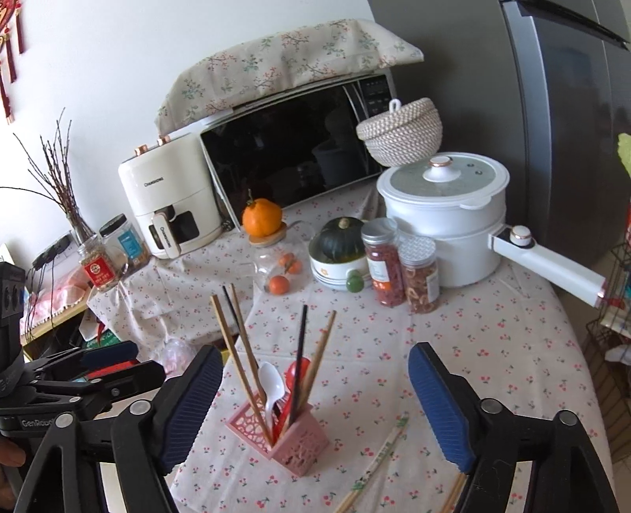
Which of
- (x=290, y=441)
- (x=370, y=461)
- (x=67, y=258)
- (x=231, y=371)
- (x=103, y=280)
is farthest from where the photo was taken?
(x=67, y=258)

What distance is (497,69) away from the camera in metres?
0.43

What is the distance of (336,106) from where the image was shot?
1.951ft

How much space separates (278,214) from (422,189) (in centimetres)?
28.1

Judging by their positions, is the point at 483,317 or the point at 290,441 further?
the point at 483,317

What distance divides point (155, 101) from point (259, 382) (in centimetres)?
89.1

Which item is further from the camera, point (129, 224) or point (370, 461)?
point (129, 224)

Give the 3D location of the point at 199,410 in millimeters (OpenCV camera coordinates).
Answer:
(-41, 51, 87)

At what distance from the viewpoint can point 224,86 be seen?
488 millimetres

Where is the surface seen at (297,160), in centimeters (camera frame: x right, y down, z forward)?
(-4.4, -24.5, 64.4)

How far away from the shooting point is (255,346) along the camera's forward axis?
52.0cm

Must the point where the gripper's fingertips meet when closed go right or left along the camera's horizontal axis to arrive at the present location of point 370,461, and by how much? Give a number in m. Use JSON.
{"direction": "right", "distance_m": 0.066}

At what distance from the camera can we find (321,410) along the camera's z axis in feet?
1.26

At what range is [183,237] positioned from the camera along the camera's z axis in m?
0.70

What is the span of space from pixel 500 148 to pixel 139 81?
1064 millimetres

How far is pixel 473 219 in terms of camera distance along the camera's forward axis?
15.21 inches

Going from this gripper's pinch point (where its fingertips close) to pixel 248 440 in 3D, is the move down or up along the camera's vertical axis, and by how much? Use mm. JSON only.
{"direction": "down", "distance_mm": 155}

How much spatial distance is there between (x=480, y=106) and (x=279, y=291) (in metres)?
0.66

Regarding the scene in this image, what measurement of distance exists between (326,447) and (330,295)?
0.31m

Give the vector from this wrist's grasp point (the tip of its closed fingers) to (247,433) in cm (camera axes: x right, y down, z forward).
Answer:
(-8.8, 17.4, 18.2)

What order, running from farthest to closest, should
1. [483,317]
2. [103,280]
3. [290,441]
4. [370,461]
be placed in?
[103,280]
[483,317]
[370,461]
[290,441]

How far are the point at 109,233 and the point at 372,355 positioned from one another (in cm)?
73.3

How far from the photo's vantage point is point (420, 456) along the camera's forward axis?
28.2 cm

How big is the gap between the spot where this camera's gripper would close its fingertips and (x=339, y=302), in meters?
0.43

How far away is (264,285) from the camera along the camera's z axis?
24.91 inches

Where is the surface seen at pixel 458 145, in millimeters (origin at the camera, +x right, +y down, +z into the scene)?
(400, -340, 701)

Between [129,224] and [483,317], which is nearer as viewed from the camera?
[483,317]
